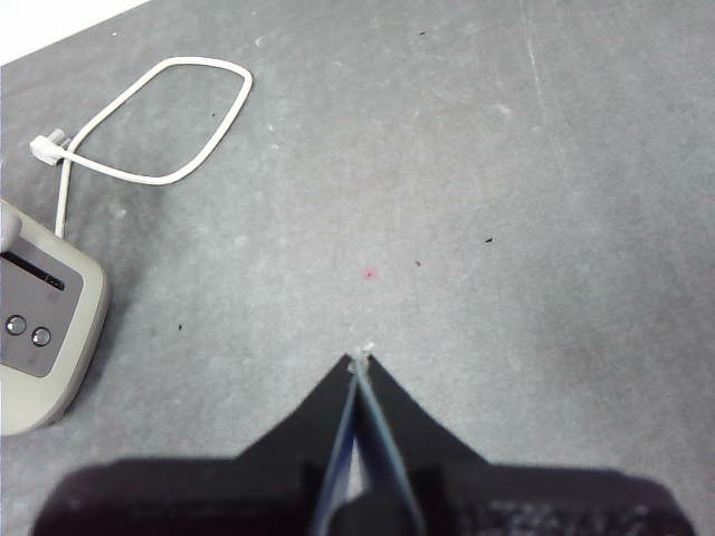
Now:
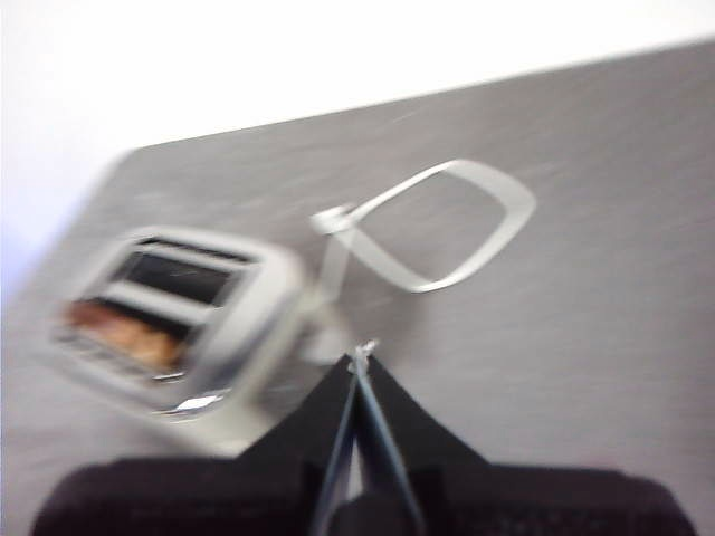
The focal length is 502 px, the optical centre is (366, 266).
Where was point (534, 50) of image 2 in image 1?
out of view
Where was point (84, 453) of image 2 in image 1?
out of view
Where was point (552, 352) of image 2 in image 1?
[301, 199]
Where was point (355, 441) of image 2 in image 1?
on the gripper
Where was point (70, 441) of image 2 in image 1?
out of view
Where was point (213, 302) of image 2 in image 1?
out of view
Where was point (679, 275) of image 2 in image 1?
[404, 90]
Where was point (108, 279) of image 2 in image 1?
out of view
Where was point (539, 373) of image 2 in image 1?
[291, 223]
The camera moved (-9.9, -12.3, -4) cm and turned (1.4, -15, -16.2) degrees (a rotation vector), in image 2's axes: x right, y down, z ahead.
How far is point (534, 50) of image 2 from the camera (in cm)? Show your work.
Same point in image 1: out of view, so can't triangulate
Depth ≈ 68.9 cm
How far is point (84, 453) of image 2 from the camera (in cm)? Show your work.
Same point in image 1: out of view, so can't triangulate
Depth ≈ 59.0 cm
